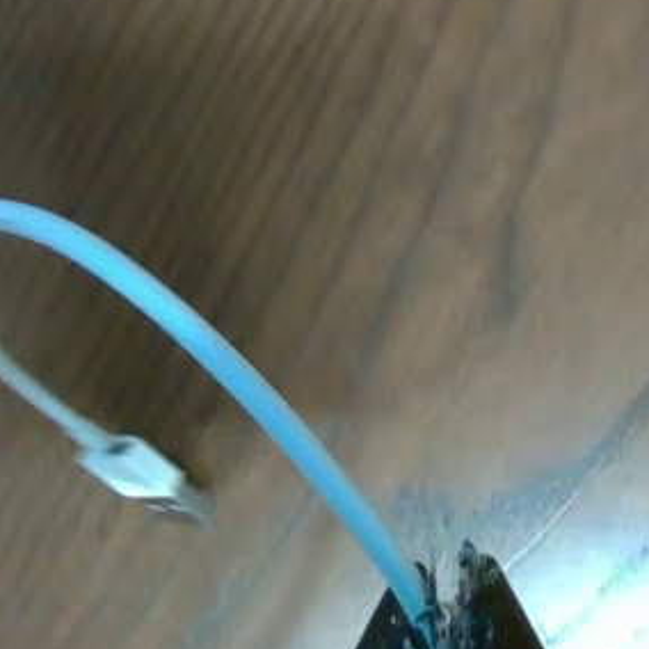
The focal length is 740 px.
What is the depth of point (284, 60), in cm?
15.9
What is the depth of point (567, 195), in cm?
16.5
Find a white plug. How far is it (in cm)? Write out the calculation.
Location: (124, 460)
Edge pixels: (98, 443), (208, 522)
Apparent size = √((208 - 98)² + (522 - 443)²) = 135 px
Actual size ≈ 2.9 cm
Depth = focal length × actual size / apparent size = 740 × 2.9 / 135 = 15.9 cm
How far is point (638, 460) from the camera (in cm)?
16.8
